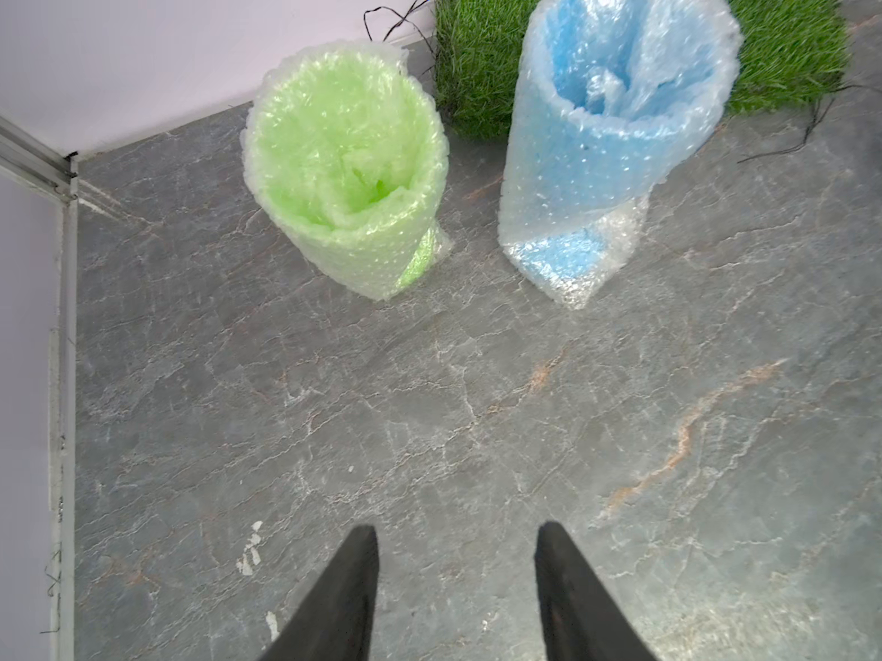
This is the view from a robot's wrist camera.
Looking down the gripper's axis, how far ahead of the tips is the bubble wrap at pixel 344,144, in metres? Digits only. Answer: 0.159
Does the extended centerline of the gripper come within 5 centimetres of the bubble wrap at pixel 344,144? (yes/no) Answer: No.
